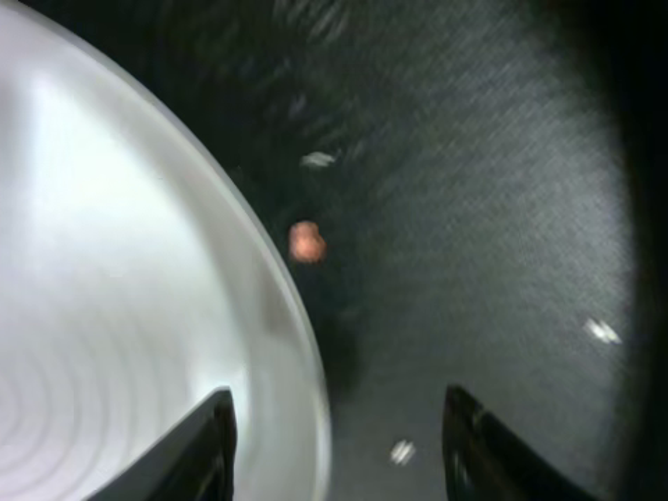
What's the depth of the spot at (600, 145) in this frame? Approximately 10.4 cm.
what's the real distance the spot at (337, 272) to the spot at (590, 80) The distance is about 7.3 cm.
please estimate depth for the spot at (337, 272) About 11.1 cm from the camera.
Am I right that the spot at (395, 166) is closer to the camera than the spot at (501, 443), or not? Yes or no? No
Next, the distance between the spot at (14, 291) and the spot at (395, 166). Roughly 9.7 cm.
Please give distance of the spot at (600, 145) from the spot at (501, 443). Approximately 7.4 cm.
